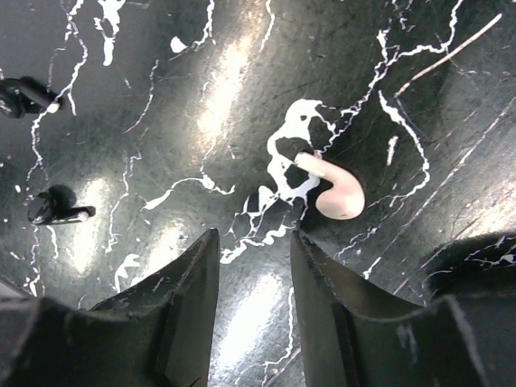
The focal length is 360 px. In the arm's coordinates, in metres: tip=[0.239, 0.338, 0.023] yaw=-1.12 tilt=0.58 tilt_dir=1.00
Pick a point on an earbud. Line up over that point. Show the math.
Earbud: at (16, 97)
Spot straight below the gripper: (261, 225)
Gap right in the picture ≈ -0.116 m
Gap up in the picture ≈ 0.055 m
Picture right, in the arm's axes = (cos(yaw), sin(yaw)) = (cos(-1.12), sin(-1.12)) = (0.436, -0.900)
Picture up, in the arm's axes = (-sin(yaw), cos(yaw)) = (0.900, 0.436)
Move = gap right × picture right + gap up × picture up = -0.116 × (0.436, -0.900) + 0.055 × (0.900, 0.436) = (-0.001, 0.128) m
New position = tip + move = (0.239, 0.338) + (-0.001, 0.128) = (0.238, 0.466) m
Distance to move = √((-0.001)² + 0.128²) = 0.128 m
Lined up before moving (within 0.02 m)? 0.128 ≥ 0.02, so no
